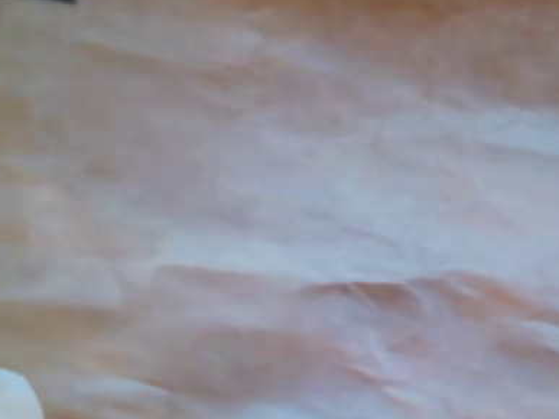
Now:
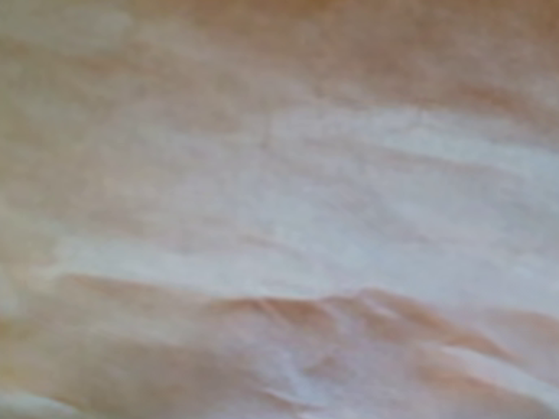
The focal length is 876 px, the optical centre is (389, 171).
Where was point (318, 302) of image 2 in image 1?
[405, 285]
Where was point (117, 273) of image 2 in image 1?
[216, 264]
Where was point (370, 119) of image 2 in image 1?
[472, 118]
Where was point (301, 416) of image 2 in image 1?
[385, 390]
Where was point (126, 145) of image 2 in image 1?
[240, 147]
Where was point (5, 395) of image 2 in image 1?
[96, 381]
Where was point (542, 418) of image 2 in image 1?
out of view
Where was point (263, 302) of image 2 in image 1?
[356, 286]
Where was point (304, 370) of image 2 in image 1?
[391, 347]
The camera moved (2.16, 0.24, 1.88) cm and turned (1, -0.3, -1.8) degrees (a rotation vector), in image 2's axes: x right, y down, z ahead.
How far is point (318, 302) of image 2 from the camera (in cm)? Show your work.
In image 1: (405, 285)
Lens distortion: small
Without the rotation = (405, 285) rotated by (-1, 0.3, 1.8) degrees = (406, 301)
Disparity in x = 406 - 318 = 88 px
Pixels from centre = 406 - 389 = 17 px
Depth = (focal length * move right - pixels from centre * move ahead) / disparity = (876 * 2.16 - 17 * 1.88) / 88 = (1892.16 - 31.96) / 88 = 1860.2 / 88 = 21.1 cm
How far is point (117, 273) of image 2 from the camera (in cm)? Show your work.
In image 1: (216, 264)
Lens distortion: small
Without the rotation = (216, 264) rotated by (-1, 0.3, 1.8) degrees = (217, 274)
Disparity in x = 217 - 117 = 100 px
Pixels from centre = 217 - 389 = -172 px
Depth = (focal length * move right - pixels from centre * move ahead) / disparity = (876 * 2.16 - (-172) * 1.88) / 100 = (1892.16 - (-323.36)) / 100 = 2215.52 / 100 = 22.2 cm
